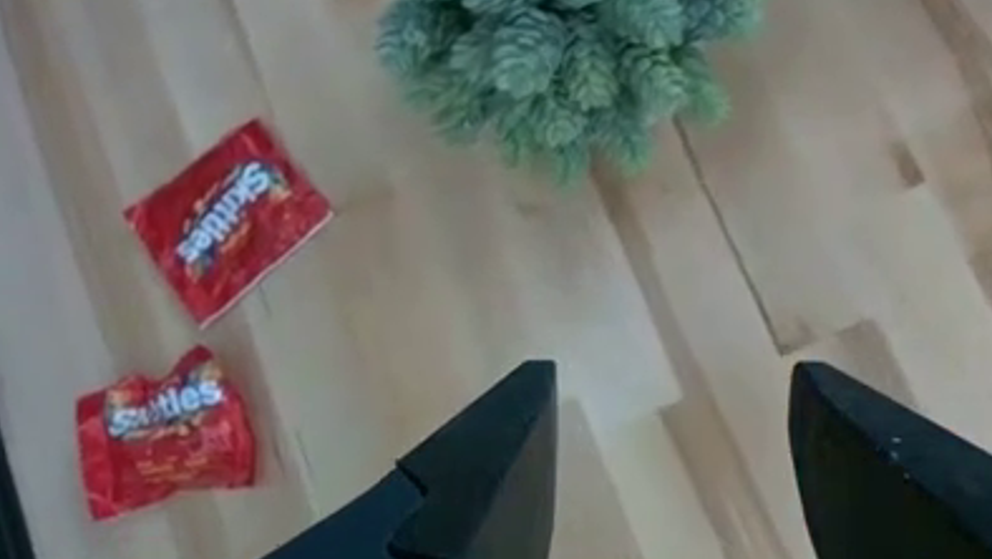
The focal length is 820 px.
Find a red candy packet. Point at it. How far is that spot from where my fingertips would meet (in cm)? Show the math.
Where the fingertips would meet: pixel (697, 408), depth ≈ 10.9 cm
Red candy packet: pixel (164, 434), depth ≈ 37.2 cm
Ahead = object depth − fingertip depth = 37.2 − 10.9 = 26.3 cm
Right of the fingertips ≈ -21.8 cm
Down from the fingertips ≈ 5.7 cm
Distance = √(ahead² + right² + down²) = √(26.3² + (-21.8)² + 5.7²) = 34.6 cm
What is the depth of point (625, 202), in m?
0.367
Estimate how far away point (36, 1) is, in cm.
42.6
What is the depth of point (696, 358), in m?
0.355
